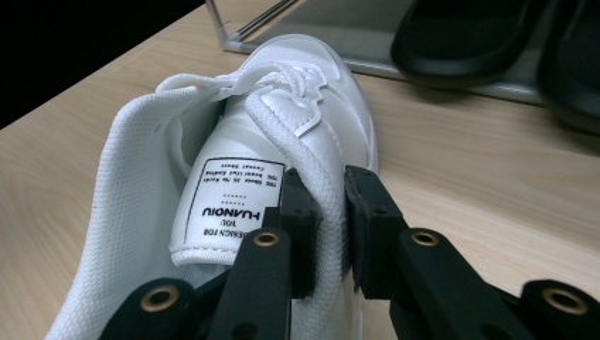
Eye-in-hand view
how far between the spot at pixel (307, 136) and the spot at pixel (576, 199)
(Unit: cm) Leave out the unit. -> 15.4
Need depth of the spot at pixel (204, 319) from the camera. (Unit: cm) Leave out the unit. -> 6.3
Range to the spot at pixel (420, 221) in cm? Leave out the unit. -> 17.2
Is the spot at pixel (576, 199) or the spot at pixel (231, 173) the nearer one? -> spot at pixel (231, 173)
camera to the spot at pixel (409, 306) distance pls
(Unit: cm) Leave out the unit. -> 6.6
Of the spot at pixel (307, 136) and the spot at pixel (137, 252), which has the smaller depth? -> spot at pixel (137, 252)
